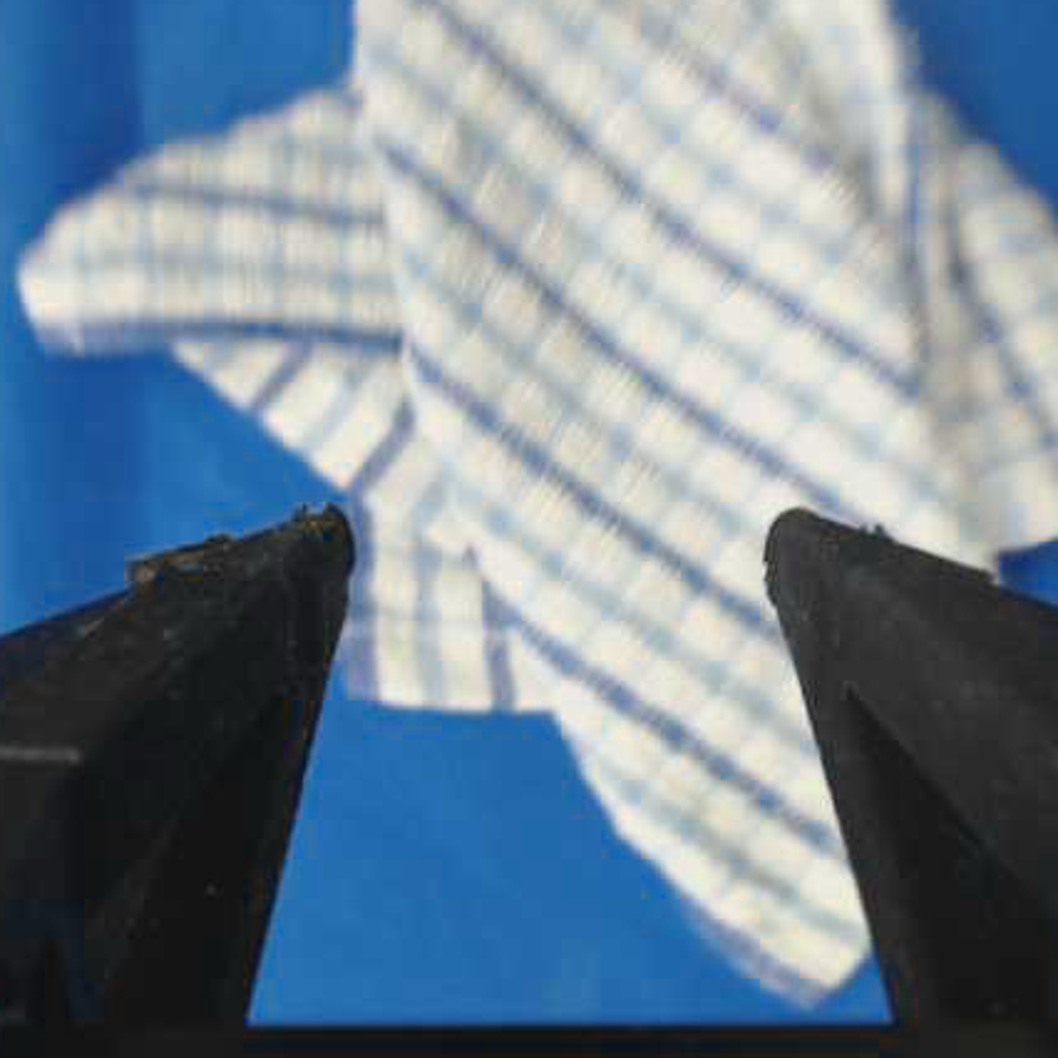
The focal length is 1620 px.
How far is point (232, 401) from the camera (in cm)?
33.3
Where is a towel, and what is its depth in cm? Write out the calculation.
Location: (629, 264)
Opposite edges: (351, 689), (955, 117)
Span in the image = sqrt((955 - 351)^2 + (689 - 117)^2) = 832 px
Actual span ≈ 17.4 cm
Depth = focal length * actual span / span in the image = 1620 * 17.4 / 832 = 33.9 cm
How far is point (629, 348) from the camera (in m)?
0.330
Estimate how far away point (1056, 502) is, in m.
0.333
